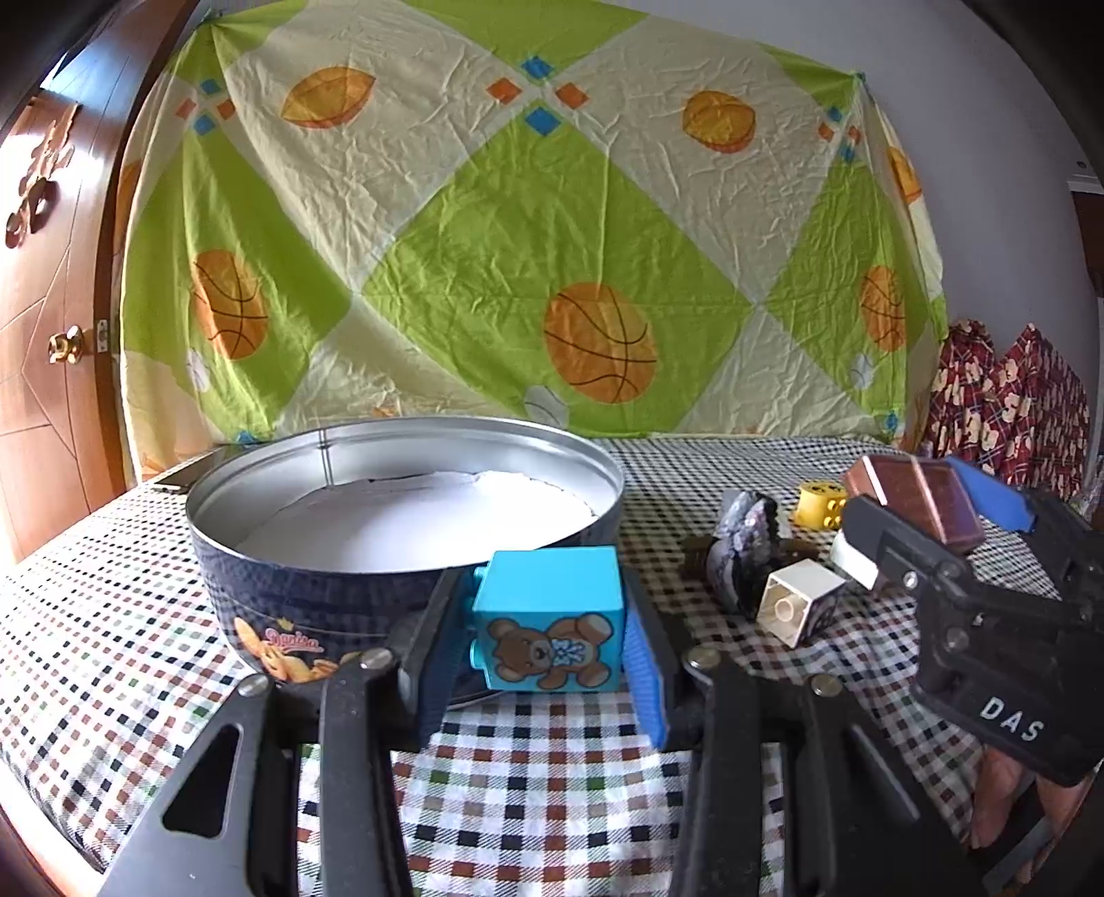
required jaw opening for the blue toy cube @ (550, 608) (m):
0.037
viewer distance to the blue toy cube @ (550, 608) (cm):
9.9
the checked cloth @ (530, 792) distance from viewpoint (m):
0.114
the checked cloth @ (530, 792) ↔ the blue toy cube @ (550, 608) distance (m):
0.078
